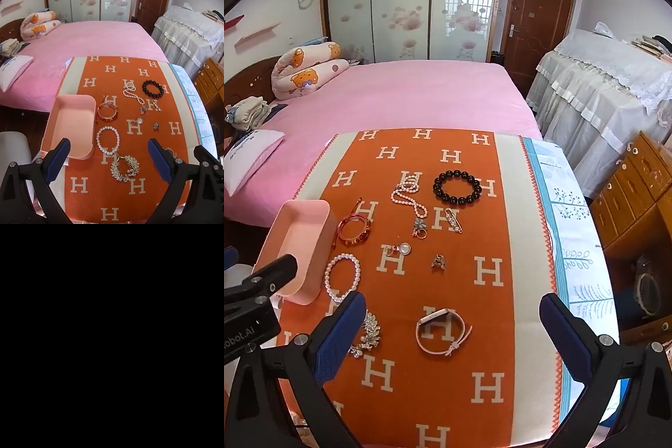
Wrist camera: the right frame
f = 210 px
1. If I'm looking through this camera, how far away is the brooch at (x=438, y=261)?
about 30.7 cm
2. At what distance from the camera does the rhinestone hair comb at (x=369, y=333) appear?
about 23.9 cm
3. the depth at the surface at (x=460, y=179)?
about 41.9 cm
4. Which object, the orange H-patterned cloth at (x=443, y=379) or the round pendant at (x=402, y=249), has more distance to the camera?
the round pendant
5. What's the camera depth reading for the pearl pin at (x=453, y=220)?
about 36.2 cm
6. What's the z-distance of the empty pink tray at (x=299, y=241) from the camera?
about 32.5 cm
7. How far off is the surface at (x=597, y=259) from whoever took this picture?
about 32.9 cm
